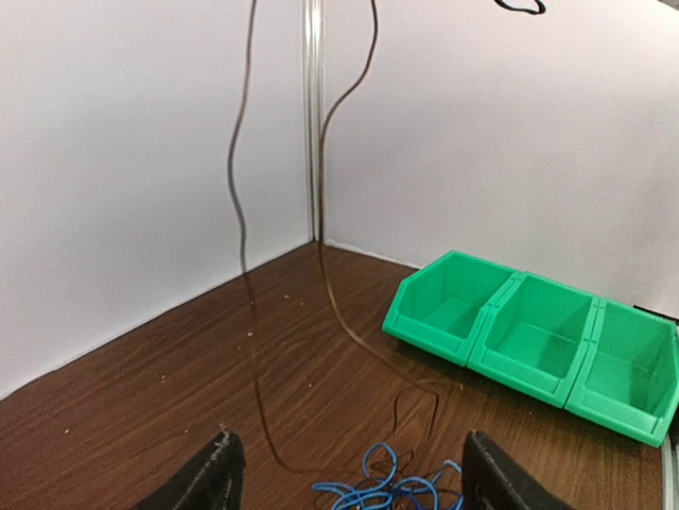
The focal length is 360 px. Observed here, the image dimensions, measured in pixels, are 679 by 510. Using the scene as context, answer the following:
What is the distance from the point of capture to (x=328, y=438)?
324mm

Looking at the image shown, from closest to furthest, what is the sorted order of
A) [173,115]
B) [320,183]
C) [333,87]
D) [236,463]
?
1. [236,463]
2. [173,115]
3. [333,87]
4. [320,183]

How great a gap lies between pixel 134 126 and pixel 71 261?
218 mm

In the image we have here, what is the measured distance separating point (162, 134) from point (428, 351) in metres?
0.505

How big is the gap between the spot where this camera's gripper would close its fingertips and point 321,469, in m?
0.238

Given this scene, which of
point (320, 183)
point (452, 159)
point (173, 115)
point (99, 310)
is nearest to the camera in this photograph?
point (99, 310)

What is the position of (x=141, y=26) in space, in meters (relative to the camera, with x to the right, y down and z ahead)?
(-0.310, -0.360, 0.392)

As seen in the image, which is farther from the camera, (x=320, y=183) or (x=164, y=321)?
(x=320, y=183)

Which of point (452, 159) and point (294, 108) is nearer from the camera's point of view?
point (452, 159)

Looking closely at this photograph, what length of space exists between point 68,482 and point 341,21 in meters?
0.864

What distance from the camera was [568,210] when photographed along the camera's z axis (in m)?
0.518

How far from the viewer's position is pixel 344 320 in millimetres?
514

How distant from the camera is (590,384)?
357 mm

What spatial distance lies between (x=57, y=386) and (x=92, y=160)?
1.033ft

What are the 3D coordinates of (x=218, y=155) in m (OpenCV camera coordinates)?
(-0.230, -0.194, 0.583)

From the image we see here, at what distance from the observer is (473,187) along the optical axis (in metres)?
0.607

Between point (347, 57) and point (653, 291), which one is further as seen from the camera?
point (347, 57)

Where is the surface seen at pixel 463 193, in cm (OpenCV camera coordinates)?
(21.0, -13.1, 62.3)

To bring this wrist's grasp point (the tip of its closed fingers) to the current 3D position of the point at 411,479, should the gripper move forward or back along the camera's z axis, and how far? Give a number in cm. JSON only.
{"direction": "forward", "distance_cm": 18.2}

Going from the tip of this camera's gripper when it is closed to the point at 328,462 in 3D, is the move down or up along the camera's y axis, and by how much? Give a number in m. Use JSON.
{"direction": "down", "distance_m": 0.129}

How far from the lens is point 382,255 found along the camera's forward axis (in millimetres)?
770

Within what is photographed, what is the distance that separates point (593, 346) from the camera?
305 mm

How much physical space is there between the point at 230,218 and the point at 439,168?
40.1 cm

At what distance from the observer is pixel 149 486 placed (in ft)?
0.829

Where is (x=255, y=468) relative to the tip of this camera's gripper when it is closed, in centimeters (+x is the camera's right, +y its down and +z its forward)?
(-8.7, 13.4, 19.4)

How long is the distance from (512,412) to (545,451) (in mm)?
61

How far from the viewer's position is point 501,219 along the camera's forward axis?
1.958 ft
